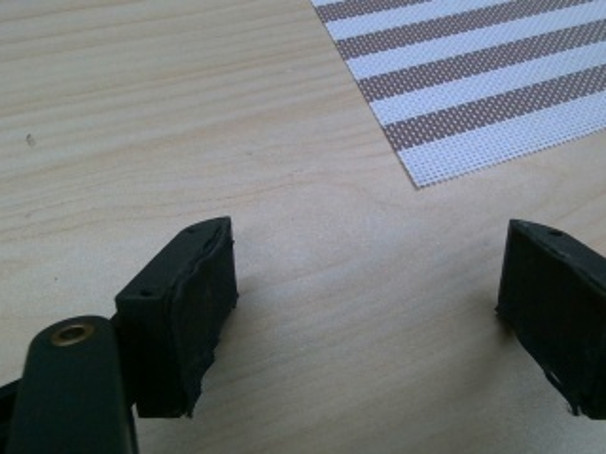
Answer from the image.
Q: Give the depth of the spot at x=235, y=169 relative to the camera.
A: 5.0 inches
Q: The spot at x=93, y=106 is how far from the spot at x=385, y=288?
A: 4.5 inches
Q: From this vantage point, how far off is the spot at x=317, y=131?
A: 5.3 inches
